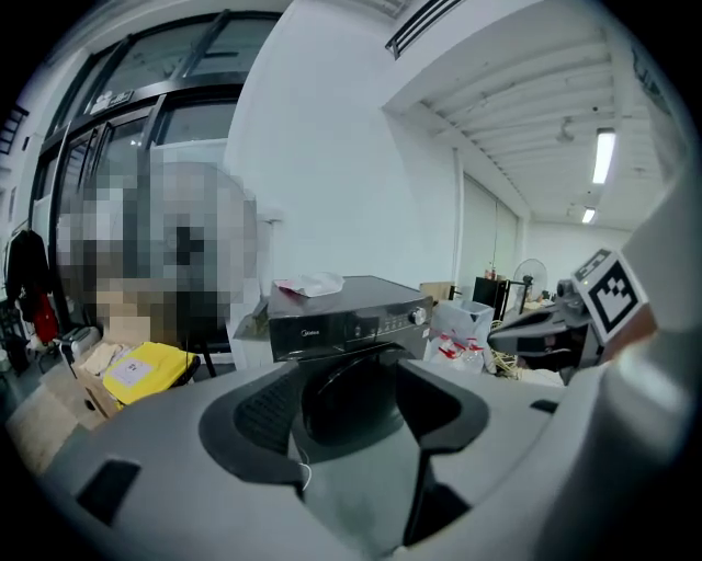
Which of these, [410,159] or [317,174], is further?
[410,159]

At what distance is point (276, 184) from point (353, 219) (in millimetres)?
604

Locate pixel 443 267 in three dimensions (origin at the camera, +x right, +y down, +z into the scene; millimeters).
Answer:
(1096, -145, 1785)

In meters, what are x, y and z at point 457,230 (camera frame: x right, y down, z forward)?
(1.318, -0.608, 1.771)

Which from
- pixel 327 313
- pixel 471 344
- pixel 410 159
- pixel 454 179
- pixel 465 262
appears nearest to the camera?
pixel 327 313

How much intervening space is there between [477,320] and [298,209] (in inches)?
69.87

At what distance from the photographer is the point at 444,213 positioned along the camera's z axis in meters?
1.649

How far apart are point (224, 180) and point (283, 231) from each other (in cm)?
53.0

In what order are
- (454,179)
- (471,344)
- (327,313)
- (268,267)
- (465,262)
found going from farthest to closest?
(465,262), (454,179), (471,344), (268,267), (327,313)

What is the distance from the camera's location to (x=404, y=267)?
152.2cm

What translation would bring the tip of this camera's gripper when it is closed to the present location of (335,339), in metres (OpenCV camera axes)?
(-0.050, 0.114, 0.344)

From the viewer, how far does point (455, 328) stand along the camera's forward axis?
4.709ft

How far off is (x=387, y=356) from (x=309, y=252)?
2.857 feet

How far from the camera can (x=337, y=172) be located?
3.625ft

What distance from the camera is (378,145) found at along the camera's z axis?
1186mm

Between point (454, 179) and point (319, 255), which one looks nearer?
point (319, 255)

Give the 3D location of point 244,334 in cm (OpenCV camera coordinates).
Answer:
(-62.6, 32.3, 85.8)

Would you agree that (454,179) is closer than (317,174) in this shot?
No

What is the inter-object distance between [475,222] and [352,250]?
232.2cm

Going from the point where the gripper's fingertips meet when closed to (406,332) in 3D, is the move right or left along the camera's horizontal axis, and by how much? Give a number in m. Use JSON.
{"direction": "right", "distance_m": 0.196}

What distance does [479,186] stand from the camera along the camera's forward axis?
7.159 ft

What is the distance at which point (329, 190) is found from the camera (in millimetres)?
1110

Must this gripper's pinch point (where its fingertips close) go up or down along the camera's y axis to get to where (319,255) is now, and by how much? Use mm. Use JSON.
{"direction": "up", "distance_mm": 230}

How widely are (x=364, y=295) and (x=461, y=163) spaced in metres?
2.339

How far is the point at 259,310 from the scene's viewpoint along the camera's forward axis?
900mm

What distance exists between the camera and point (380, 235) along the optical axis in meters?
1.346

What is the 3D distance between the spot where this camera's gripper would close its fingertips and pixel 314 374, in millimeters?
426
